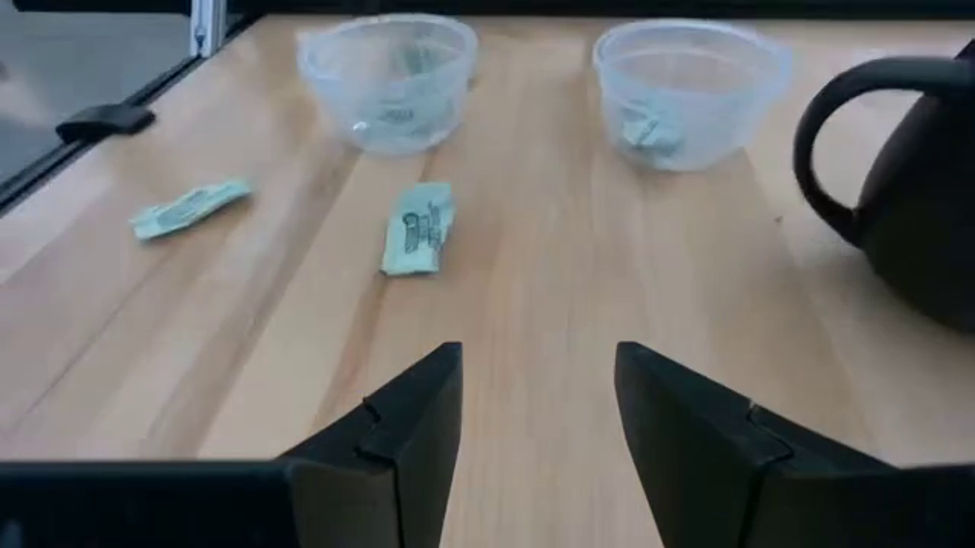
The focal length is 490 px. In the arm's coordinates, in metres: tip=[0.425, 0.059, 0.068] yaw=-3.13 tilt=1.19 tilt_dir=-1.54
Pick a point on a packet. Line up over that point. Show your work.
Packet: pixel (419, 229)
Where the gripper would land: (533, 499)
Offset right in the picture ~ -0.050 m
Offset up in the picture ~ 0.130 m
Picture right, in the arm's axes = (cos(yaw), sin(yaw)) = (cos(-3.13), sin(-3.13)) = (-1.000, -0.012)
Picture up, in the arm's axes = (-sin(yaw), cos(yaw)) = (0.012, -1.000)
Move = offset right * picture right + offset up * picture up = -0.050 * (-1.000, -0.012) + 0.130 * (0.012, -1.000) = (0.052, -0.129) m
Target = tip + move = (0.425, 0.059) + (0.052, -0.129) = (0.477, -0.070) m
Distance to move = sqrt(0.052**2 + (-0.129)**2) = 0.139 m
Lined up to begin with (within 0.02 m)? 0.139 >= 0.02, so no
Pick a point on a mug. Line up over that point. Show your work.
Mug: pixel (914, 183)
Where the gripper would land: (533, 499)
Offset right in the picture ~ 0.143 m
Offset up in the picture ~ 0.086 m
Picture right, in the arm's axes = (cos(yaw), sin(yaw)) = (cos(-3.13), sin(-3.13)) = (-1.000, -0.012)
Picture up, in the arm's axes = (-sin(yaw), cos(yaw)) = (0.012, -1.000)
Move = offset right * picture right + offset up * picture up = 0.143 * (-1.000, -0.012) + 0.086 * (0.012, -1.000) = (-0.142, -0.088) m
Target = tip + move = (0.425, 0.059) + (-0.142, -0.088) = (0.283, -0.029) m
Distance to move = sqrt((-0.142)**2 + (-0.088)**2) = 0.167 m
Lined up to begin with (within 0.02 m)? 0.167 >= 0.02, so no
